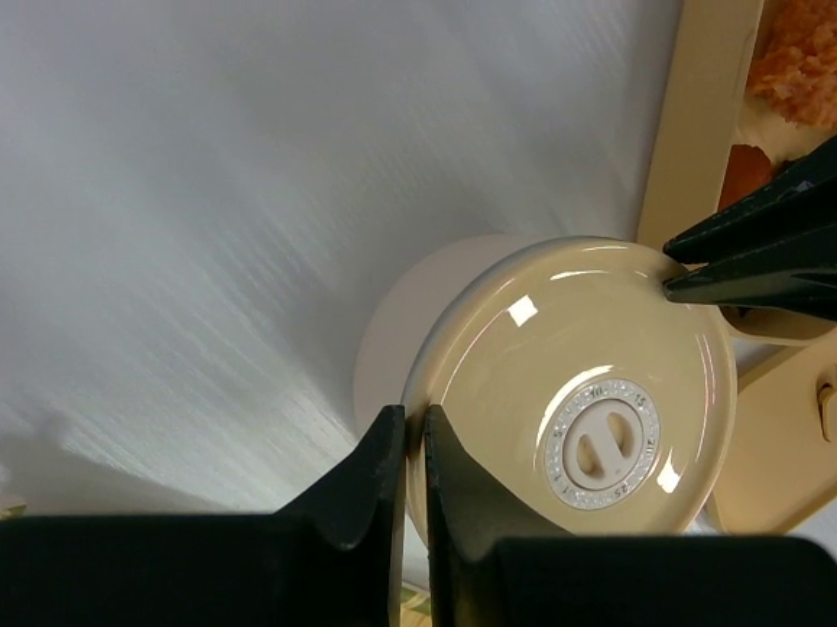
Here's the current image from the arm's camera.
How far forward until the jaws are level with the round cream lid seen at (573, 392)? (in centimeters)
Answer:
1.5
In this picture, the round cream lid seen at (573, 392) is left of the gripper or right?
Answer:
right
